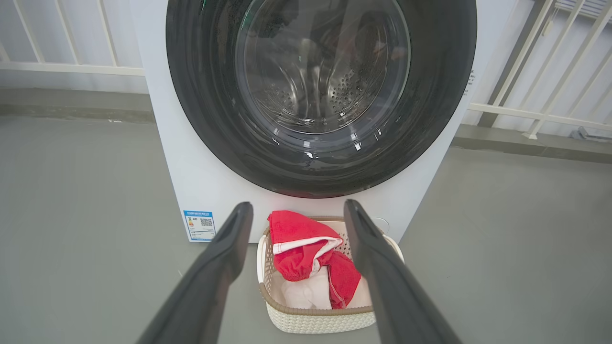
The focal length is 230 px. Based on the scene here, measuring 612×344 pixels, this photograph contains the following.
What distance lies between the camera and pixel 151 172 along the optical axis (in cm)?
76.4

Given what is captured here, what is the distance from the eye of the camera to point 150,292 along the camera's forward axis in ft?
1.585

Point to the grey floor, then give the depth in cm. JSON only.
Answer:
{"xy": [71, 191], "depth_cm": 62.6}

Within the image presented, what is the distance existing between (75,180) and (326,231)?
75.6 centimetres

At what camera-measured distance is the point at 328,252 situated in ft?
1.693

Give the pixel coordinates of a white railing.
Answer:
(71, 68)

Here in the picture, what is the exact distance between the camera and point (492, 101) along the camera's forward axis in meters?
1.331

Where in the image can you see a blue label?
[199,225]

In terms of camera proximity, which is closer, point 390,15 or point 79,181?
point 390,15

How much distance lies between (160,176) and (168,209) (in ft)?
0.528

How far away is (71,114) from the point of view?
893 millimetres

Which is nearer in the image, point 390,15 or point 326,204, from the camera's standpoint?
point 390,15

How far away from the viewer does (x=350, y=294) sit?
51.6 cm

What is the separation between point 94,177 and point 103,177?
2.6 centimetres

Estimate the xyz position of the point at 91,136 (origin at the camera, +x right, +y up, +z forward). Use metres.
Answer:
(-0.813, 0.171, 0.831)

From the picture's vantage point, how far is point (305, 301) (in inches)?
19.88

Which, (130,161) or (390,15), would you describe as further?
(130,161)

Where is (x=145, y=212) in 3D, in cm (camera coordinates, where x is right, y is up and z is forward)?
(-45.4, -8.6, 63.6)

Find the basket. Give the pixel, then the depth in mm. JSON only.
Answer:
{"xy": [315, 311], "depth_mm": 419}

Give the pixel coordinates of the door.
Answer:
(200, 95)

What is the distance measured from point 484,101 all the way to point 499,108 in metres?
0.097

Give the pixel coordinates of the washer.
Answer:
(191, 191)

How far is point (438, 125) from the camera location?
0.444 m
